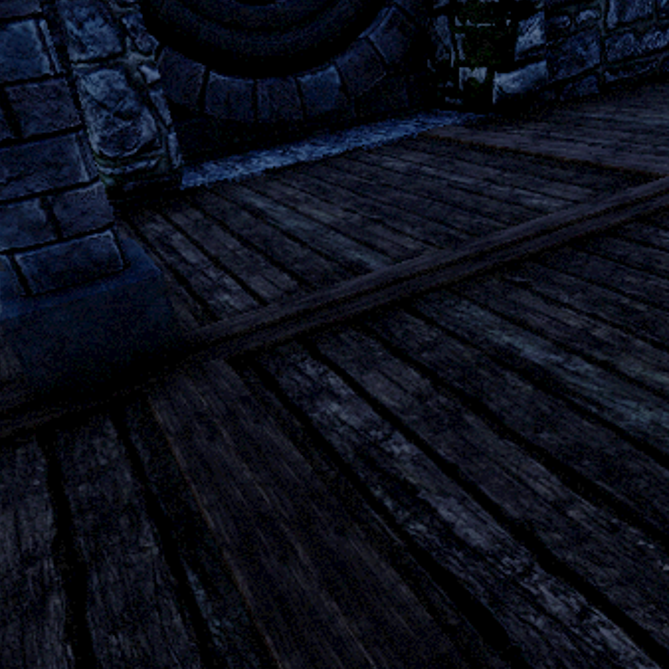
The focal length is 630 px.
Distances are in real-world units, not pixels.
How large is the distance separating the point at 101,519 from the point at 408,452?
86 centimetres

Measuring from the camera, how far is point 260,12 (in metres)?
5.97

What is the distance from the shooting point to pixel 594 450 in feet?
5.31

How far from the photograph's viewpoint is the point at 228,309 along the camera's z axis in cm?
287

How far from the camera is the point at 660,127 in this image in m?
4.72

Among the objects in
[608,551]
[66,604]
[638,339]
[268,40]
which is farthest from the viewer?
[268,40]

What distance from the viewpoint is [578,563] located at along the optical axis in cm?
129

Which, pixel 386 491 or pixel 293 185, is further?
pixel 293 185

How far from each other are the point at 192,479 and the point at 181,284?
66.9 inches

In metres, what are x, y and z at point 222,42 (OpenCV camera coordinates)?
(-0.93, -2.44, 5.86)

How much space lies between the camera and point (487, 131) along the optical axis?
17.5 feet

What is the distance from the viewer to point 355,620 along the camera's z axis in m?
1.22

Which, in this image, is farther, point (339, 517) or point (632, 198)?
point (632, 198)

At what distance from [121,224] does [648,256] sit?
3358 millimetres

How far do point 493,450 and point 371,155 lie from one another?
406 cm

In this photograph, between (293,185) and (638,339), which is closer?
(638,339)

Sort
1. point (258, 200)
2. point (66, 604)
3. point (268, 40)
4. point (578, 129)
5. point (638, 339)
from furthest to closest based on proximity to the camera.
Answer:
point (268, 40), point (578, 129), point (258, 200), point (638, 339), point (66, 604)

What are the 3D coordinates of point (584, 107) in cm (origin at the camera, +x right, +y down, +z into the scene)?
(226, -199, 582)

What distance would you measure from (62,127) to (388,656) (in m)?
1.85

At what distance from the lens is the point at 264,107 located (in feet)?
19.7

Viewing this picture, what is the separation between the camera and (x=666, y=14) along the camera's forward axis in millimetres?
6495

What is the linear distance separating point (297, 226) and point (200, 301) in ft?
3.38

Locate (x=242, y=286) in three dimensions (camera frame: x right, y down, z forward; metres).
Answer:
(-0.43, -0.21, 3.13)
